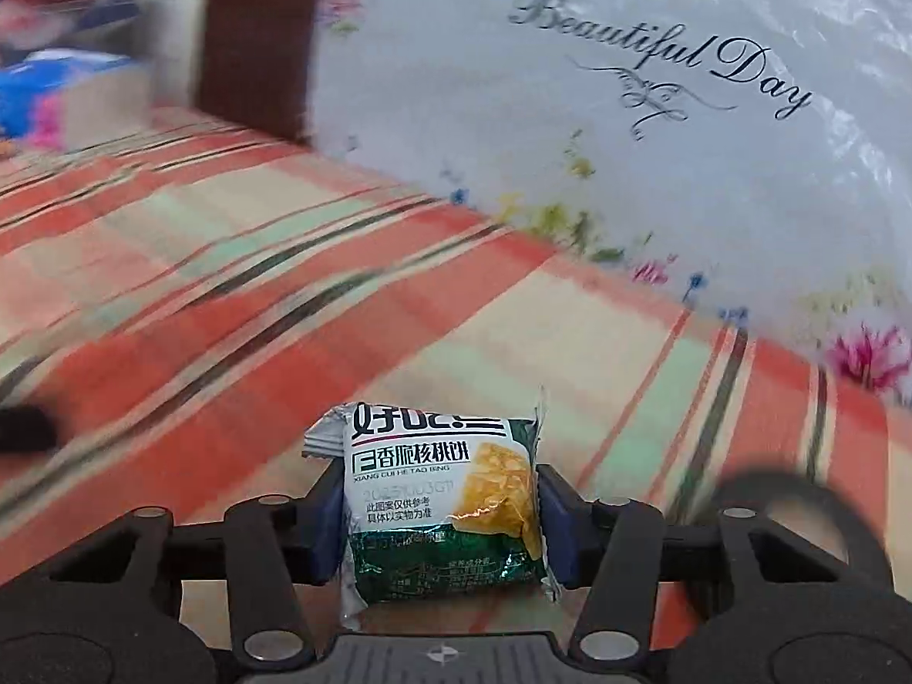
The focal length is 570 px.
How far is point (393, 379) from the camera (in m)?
0.22
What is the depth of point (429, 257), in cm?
31.2
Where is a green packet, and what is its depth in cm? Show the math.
Position in the image: (441, 491)
Edges: (345, 512), (537, 512)
Span in the image = 537 - 345 = 192 px
Physical span ~ 4.0 cm
Distance = focal length * physical span / span in the image = 570 * 4.0 / 192 = 11.9 cm
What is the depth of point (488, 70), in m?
0.38
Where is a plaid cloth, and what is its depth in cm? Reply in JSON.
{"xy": [193, 286], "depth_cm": 24.8}
